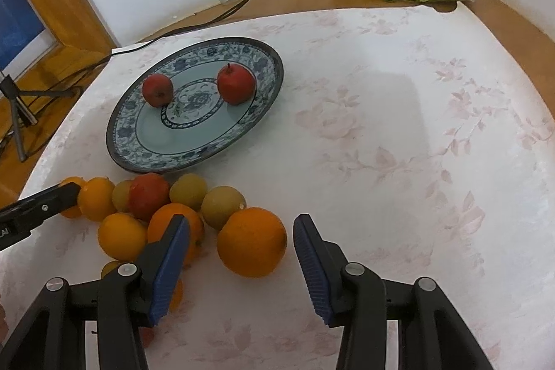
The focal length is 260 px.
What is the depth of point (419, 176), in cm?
13.0
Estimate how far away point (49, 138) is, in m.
0.328
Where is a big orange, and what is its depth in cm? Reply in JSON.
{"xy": [253, 238], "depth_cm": 11.1}
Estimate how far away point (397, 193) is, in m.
0.130
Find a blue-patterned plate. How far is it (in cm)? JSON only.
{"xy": [174, 137], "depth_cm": 20.9}
